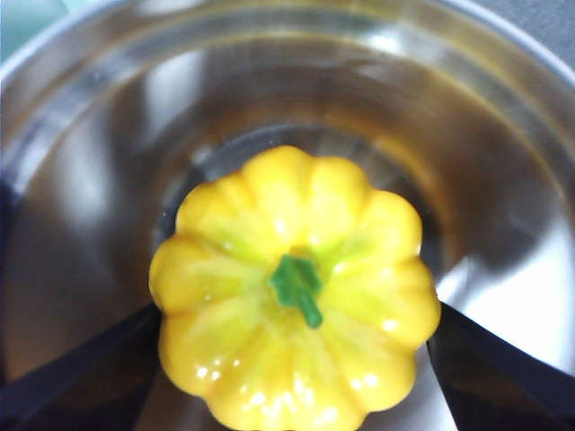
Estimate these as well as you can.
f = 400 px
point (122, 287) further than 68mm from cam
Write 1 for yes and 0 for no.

1

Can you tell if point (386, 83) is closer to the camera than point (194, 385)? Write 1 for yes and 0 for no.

0

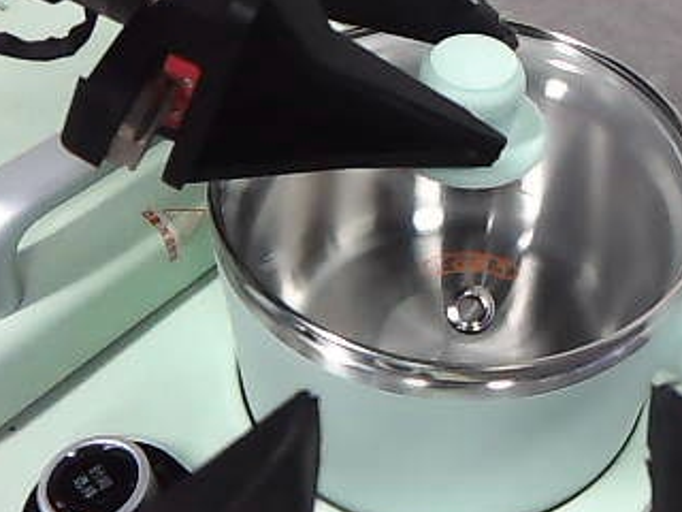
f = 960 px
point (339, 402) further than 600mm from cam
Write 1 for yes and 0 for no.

0

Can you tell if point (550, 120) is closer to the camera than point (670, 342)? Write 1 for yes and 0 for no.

0

